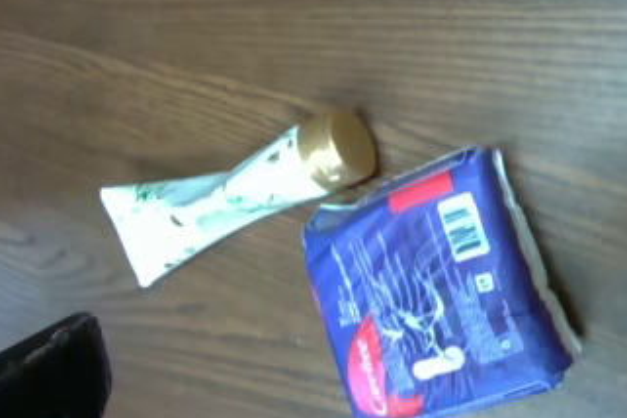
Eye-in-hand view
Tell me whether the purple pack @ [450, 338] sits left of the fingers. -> no
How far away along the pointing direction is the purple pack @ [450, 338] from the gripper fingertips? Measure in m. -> 0.181 m
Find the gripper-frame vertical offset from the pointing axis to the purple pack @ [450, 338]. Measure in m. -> down 0.171 m
